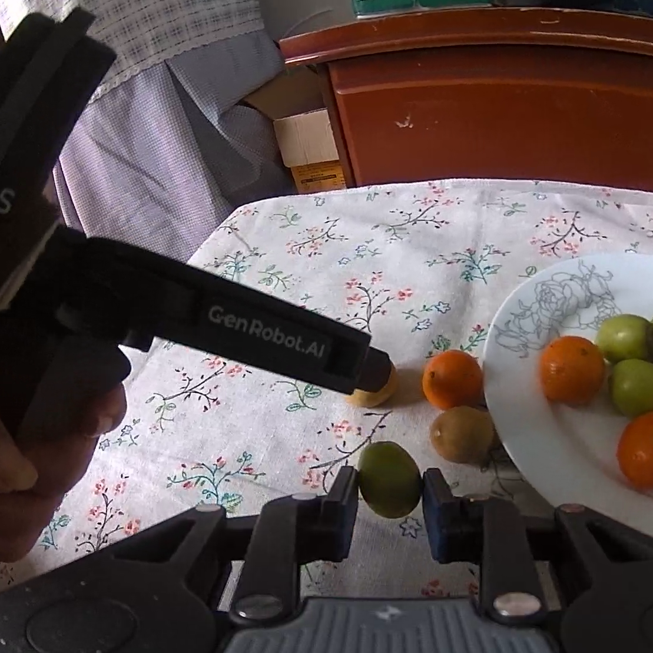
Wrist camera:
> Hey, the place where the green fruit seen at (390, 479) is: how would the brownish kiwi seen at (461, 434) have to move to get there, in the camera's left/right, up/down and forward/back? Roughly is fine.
left 31 millimetres / down 7 millimetres / back 50 millimetres
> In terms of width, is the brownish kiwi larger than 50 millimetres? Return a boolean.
false
